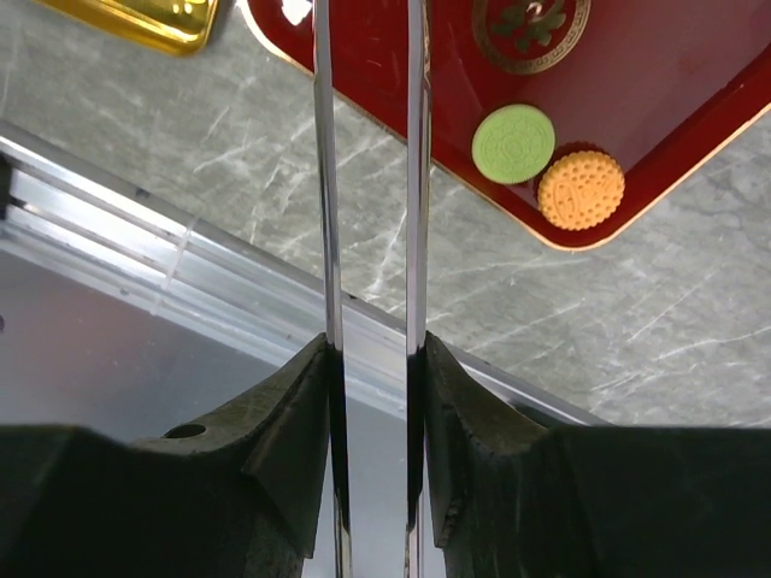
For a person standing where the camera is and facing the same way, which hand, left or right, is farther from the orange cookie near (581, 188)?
left
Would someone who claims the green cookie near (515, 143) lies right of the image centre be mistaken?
no
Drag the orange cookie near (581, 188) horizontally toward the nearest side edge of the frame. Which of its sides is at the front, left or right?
right
